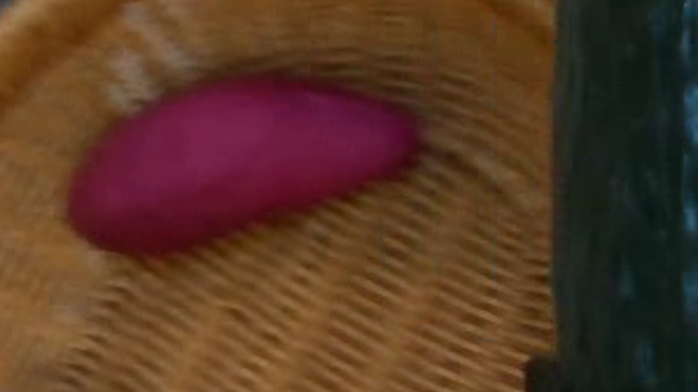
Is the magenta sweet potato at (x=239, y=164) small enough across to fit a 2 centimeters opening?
No
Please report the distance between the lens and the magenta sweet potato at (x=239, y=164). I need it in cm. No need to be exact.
41
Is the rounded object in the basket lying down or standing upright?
Lying down
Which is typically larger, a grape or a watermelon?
A watermelon
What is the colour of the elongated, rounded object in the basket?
The object is magenta.
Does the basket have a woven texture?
Yes, the basket has a woven texture.
